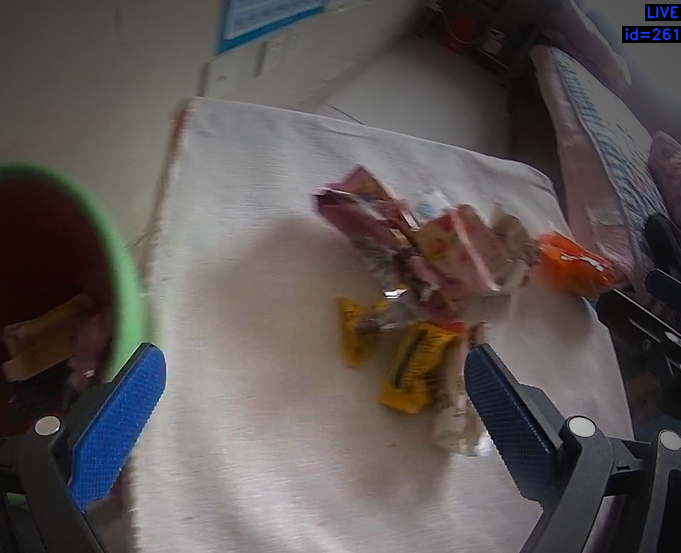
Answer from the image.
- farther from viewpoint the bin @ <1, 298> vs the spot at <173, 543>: bin @ <1, 298>
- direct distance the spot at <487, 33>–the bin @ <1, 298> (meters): 2.586
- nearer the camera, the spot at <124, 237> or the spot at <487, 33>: spot at <124, 237>
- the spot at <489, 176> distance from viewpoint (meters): 0.472
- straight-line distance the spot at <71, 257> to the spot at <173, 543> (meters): 0.264
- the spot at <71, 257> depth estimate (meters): 0.283
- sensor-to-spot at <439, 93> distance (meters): 1.578
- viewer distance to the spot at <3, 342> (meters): 0.277
